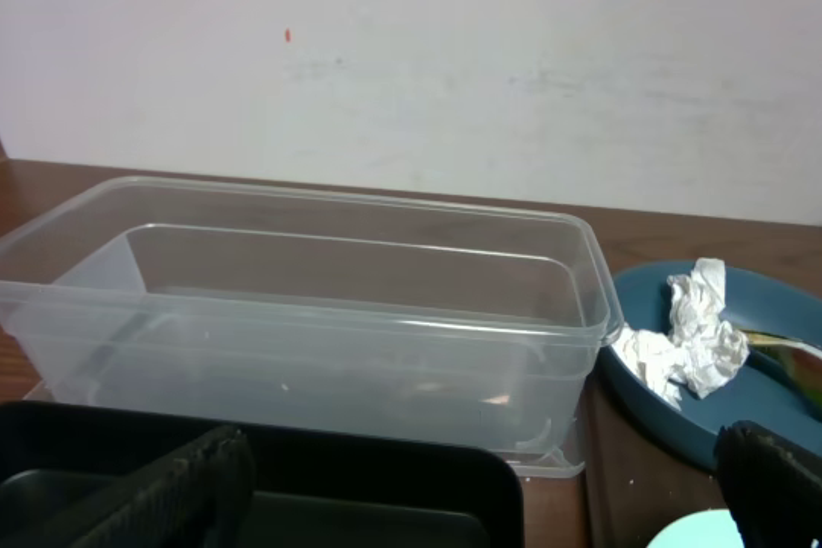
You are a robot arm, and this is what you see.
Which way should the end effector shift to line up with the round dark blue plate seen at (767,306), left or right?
right
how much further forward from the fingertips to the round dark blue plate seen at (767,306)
270 mm
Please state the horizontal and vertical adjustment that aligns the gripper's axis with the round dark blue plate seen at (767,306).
right by 228 mm, down by 122 mm
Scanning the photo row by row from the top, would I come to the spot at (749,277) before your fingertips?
yes
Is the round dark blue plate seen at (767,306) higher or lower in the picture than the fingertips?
higher
